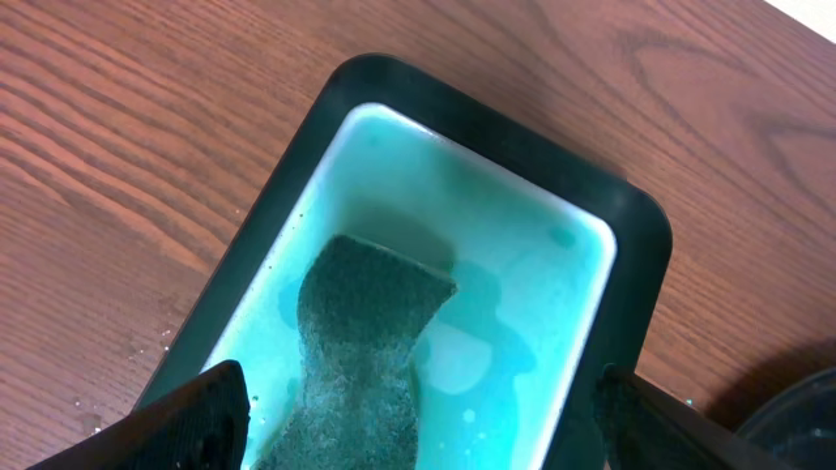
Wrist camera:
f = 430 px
| in-plane offset from the gripper axis to the teal dish near (410, 171) | Left 5 mm, up 2 mm. |
| gripper tip distance to the sponge near (372, 295) | 93 mm. |
| remaining stroke from fingertips to the teal dish near (410, 171) | 151 mm. |
